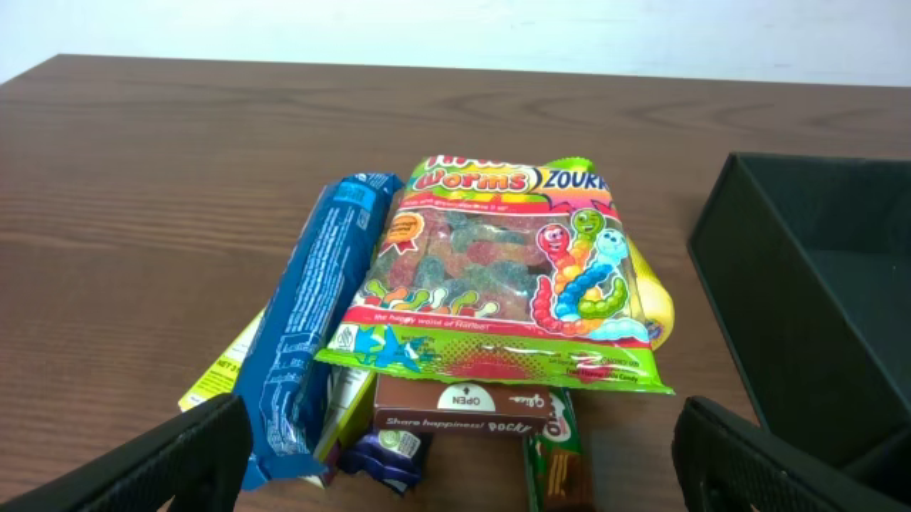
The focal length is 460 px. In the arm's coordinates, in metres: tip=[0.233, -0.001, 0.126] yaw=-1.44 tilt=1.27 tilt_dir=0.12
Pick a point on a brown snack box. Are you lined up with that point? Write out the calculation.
Brown snack box: pixel (419, 406)
Spot straight below the gripper: below the picture
Error right in the picture ≈ -0.014 m
Error up in the picture ≈ 0.050 m
Picture right, in the arm's axes = (cos(yaw), sin(yaw)) = (cos(-1.44), sin(-1.44)) = (0.130, -0.991)
Picture up, in the arm's axes = (-sin(yaw), cos(yaw)) = (0.991, 0.130)
Move = error right × picture right + error up × picture up = -0.014 × (0.130, -0.991) + 0.050 × (0.991, 0.130) = (0.048, 0.020) m
New position = tip + move = (0.233, -0.001) + (0.048, 0.020) = (0.281, 0.019) m
Length of the move = √(0.048² + 0.020²) = 0.052 m
Lined up (within 0.02 m)? 0.052 ≥ 0.02, so no
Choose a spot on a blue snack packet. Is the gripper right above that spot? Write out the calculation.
Blue snack packet: pixel (282, 379)
Spot straight below the gripper: below the picture
Error right in the picture ≈ -0.068 m
Error up in the picture ≈ 0.053 m
Picture right, in the arm's axes = (cos(yaw), sin(yaw)) = (cos(-1.44), sin(-1.44)) = (0.130, -0.991)
Picture up, in the arm's axes = (-sin(yaw), cos(yaw)) = (0.991, 0.130)
Move = error right × picture right + error up × picture up = -0.068 × (0.130, -0.991) + 0.053 × (0.991, 0.130) = (0.044, 0.074) m
New position = tip + move = (0.233, -0.001) + (0.044, 0.074) = (0.277, 0.073) m
Length of the move = √(0.044² + 0.074²) = 0.086 m
Lined up (within 0.02 m)? 0.086 ≥ 0.02, so no
